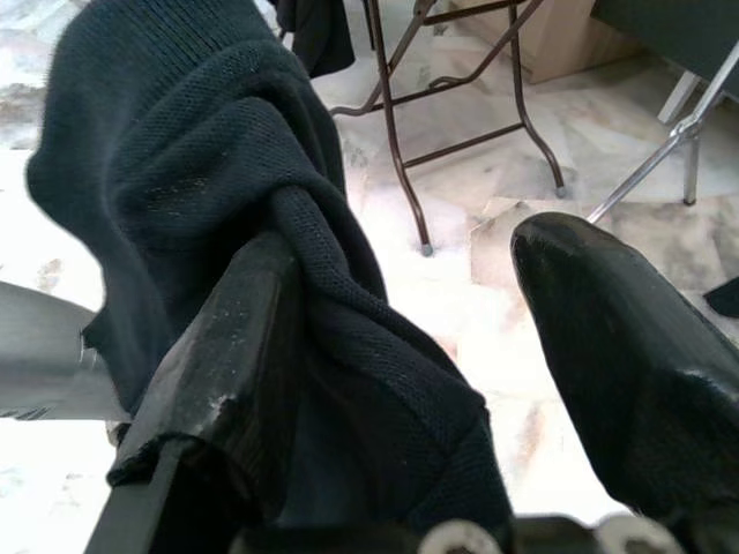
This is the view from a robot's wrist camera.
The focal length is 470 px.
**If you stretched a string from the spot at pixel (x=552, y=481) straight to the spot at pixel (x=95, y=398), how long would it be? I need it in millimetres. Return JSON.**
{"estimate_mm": 761}

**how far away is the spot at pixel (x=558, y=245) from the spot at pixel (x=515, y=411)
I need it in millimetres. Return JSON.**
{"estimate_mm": 860}

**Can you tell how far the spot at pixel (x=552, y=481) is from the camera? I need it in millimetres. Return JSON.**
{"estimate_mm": 816}

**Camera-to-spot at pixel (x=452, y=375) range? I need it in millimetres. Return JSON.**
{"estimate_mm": 82}

